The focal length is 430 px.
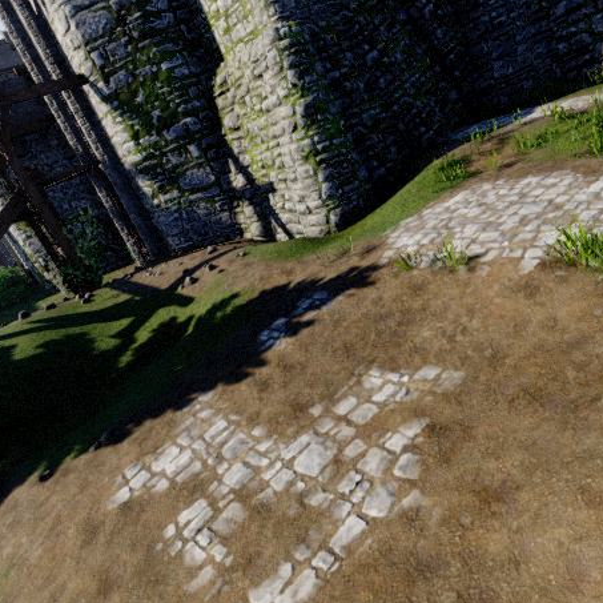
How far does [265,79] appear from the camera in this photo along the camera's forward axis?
468 inches

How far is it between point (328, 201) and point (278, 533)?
9195 millimetres

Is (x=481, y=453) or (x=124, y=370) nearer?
(x=481, y=453)

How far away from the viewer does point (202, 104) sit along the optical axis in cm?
1495

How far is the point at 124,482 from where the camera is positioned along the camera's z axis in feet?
19.3

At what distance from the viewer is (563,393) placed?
398cm

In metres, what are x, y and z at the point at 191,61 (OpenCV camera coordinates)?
(-3.82, -8.32, 14.55)

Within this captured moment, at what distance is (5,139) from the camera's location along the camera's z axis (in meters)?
14.0

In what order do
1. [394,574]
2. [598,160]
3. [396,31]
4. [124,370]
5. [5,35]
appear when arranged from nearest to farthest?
[394,574] < [598,160] < [124,370] < [396,31] < [5,35]

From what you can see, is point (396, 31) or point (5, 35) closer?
point (396, 31)

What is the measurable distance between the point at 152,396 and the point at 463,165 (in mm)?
9217

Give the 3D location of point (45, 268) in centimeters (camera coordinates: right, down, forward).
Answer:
(-1455, -194, 2454)

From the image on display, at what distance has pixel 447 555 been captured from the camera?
322cm

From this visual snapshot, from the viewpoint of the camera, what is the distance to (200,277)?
1212 cm

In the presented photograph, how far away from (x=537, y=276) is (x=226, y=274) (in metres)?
7.73

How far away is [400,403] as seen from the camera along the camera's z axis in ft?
16.5

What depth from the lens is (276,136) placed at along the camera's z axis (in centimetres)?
1277

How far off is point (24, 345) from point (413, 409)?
11.2 meters

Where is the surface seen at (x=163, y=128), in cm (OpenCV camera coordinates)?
(-494, -621, 1513)

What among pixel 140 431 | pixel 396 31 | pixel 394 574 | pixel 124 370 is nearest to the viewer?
pixel 394 574

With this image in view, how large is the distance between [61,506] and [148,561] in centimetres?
222

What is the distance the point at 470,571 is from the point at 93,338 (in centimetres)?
1094

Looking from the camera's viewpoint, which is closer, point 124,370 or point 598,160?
point 598,160
